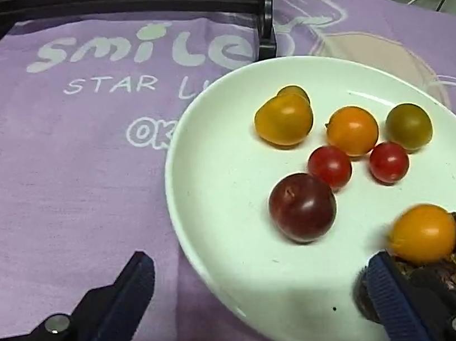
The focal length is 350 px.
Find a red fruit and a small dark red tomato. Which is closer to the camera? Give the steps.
Red fruit: pixel (301, 199), depth: about 18.4 cm
Small dark red tomato: pixel (388, 161), depth: about 23.2 cm
Depths: 18.4 < 23.2
Closer to the camera: red fruit
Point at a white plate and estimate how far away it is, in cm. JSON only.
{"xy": [288, 290], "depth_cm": 18.6}
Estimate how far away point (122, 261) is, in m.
0.185
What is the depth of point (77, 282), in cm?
17.2
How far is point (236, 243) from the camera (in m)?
0.200
